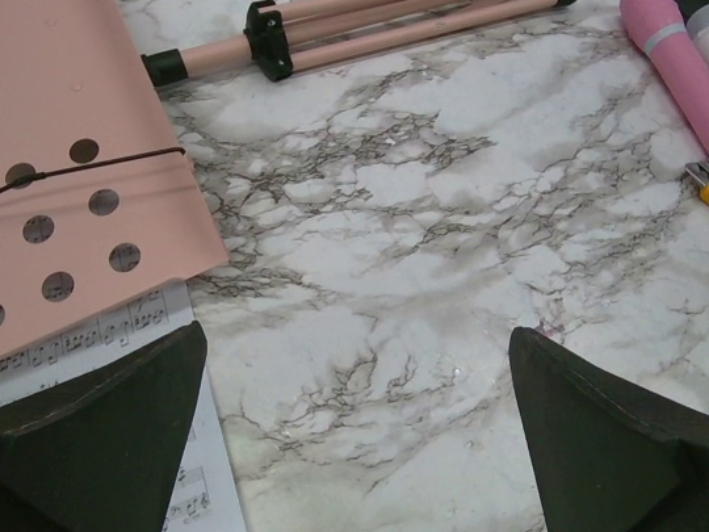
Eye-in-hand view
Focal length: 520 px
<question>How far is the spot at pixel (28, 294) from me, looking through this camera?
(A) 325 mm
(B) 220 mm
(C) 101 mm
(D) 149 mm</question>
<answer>A</answer>
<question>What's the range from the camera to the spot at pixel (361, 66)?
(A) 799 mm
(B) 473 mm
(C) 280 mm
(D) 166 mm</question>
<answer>B</answer>
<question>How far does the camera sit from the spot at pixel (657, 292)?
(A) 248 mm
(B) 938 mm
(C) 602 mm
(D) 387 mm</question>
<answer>D</answer>
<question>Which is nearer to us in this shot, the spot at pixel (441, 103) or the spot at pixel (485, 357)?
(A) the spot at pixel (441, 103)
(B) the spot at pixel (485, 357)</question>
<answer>B</answer>
